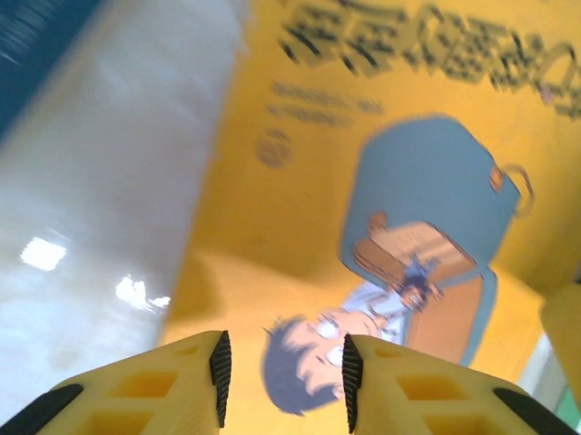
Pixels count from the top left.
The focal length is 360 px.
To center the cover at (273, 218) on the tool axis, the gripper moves 4 mm to the left and 23 mm up.
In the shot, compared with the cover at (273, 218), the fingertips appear lower.
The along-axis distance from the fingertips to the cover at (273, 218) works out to 32 mm.
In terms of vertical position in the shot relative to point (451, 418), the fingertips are further up.
